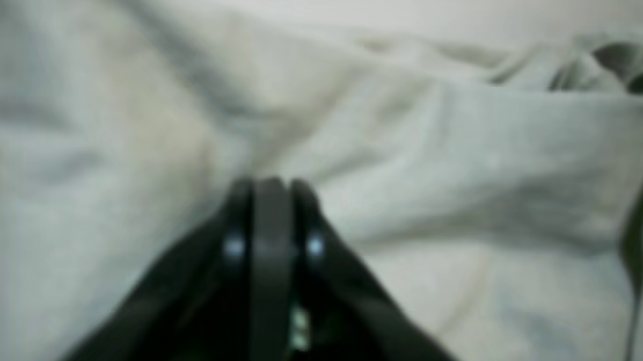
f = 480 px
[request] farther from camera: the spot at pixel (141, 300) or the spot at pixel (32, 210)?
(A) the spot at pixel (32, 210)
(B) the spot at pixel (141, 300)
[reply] (A) the spot at pixel (32, 210)
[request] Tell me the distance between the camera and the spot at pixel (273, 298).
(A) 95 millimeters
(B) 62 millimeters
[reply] (A) 95 millimeters
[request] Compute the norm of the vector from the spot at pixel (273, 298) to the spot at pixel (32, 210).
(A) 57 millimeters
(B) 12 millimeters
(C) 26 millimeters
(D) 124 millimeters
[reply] (A) 57 millimeters
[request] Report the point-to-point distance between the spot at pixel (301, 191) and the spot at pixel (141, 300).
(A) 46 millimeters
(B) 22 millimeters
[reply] (A) 46 millimeters
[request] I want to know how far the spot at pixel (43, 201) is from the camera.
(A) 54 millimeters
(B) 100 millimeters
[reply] (B) 100 millimeters
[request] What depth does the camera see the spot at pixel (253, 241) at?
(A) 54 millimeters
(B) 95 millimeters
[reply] (B) 95 millimeters
